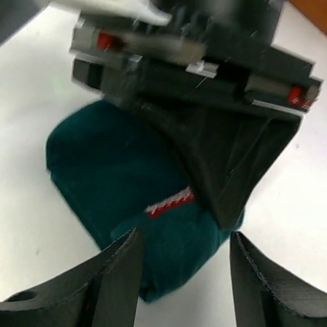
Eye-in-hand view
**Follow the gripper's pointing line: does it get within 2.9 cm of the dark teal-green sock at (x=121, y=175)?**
No.

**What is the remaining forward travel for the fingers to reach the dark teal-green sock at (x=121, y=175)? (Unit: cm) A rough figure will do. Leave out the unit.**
6

